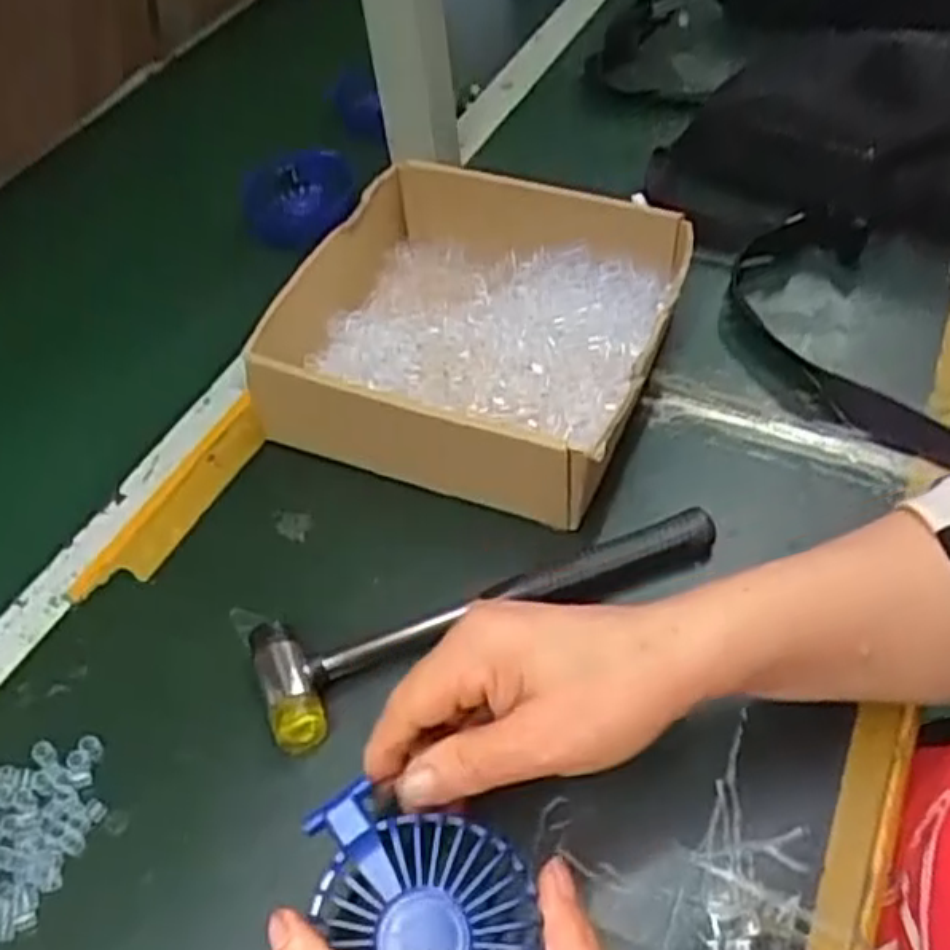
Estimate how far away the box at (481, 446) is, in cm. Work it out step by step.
Opposite edges: (277, 293), (637, 404)
Physical span ≈ 22.7 cm
Span in the image = √((637 - 277)² + (404 - 293)²) = 377 px
Focal length ≈ 960 px
Depth = focal length · physical span / span in the image = 960 · 22.7 / 377 = 57.8 cm
